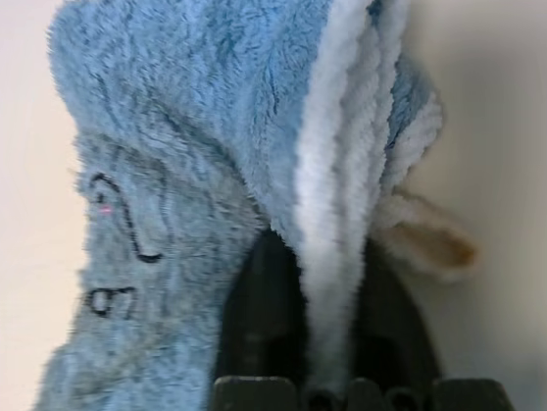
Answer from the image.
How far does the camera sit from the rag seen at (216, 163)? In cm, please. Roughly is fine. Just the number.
13
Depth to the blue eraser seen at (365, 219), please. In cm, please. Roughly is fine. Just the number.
not visible
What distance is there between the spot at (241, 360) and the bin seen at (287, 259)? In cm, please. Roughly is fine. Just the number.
can't see any bin
